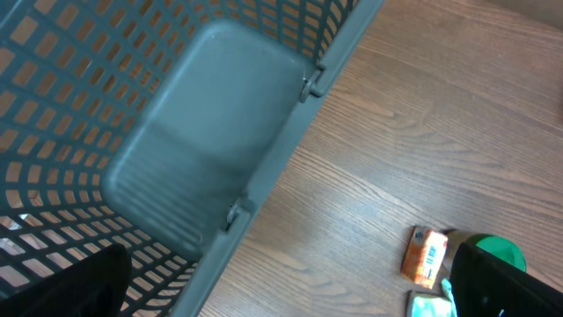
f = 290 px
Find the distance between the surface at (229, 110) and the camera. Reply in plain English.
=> From the lens, the surface at (229, 110) is about 46.1 cm away.
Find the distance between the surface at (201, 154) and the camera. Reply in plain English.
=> From the lens, the surface at (201, 154) is about 45.2 cm away.
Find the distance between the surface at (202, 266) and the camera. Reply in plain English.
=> From the lens, the surface at (202, 266) is about 17.6 cm away.
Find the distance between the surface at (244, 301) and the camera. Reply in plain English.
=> From the lens, the surface at (244, 301) is about 43.9 cm away.
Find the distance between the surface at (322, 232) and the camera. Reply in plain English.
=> From the lens, the surface at (322, 232) is about 44.6 cm away.
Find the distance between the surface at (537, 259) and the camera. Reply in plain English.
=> From the lens, the surface at (537, 259) is about 41.8 cm away.
